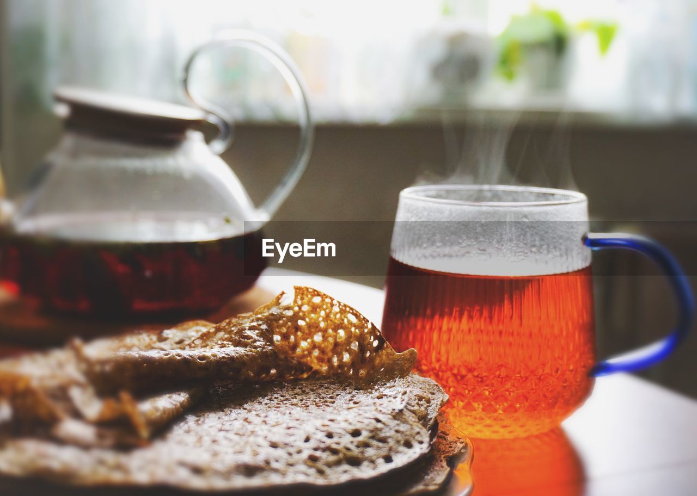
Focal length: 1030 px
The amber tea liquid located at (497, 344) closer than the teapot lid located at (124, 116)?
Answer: Yes.
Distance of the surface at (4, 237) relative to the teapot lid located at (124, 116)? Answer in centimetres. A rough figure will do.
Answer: 9 cm.
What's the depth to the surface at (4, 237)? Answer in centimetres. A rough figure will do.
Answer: 49 cm.
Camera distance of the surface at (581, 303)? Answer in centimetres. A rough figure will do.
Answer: 47 cm.
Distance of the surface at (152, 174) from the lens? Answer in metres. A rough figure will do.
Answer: 0.58 m.
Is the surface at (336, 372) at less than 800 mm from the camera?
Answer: Yes.
